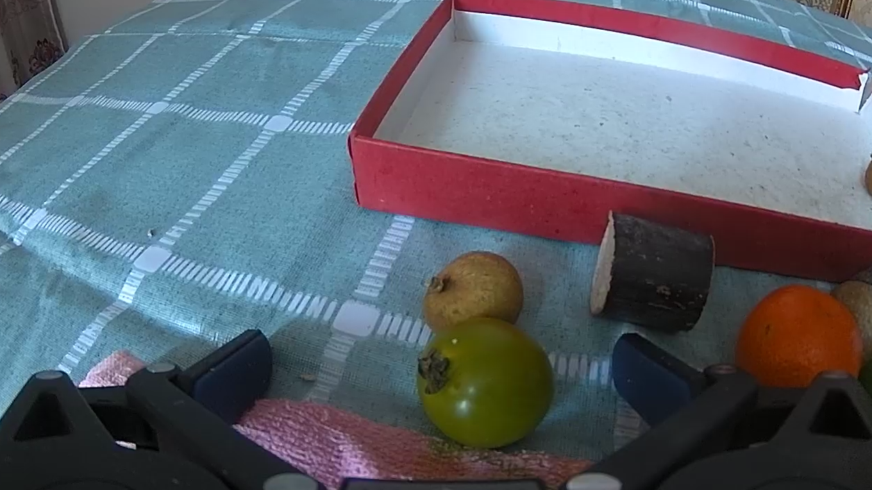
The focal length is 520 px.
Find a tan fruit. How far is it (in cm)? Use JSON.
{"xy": [473, 288], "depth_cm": 14.7}
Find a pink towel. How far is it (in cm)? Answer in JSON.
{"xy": [346, 434], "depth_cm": 12.2}
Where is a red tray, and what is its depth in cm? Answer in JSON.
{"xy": [527, 198], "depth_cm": 18.2}
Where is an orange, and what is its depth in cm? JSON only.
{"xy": [799, 343], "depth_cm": 11.8}
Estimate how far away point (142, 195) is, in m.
0.22
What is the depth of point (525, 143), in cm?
24.0
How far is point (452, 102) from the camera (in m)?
0.27
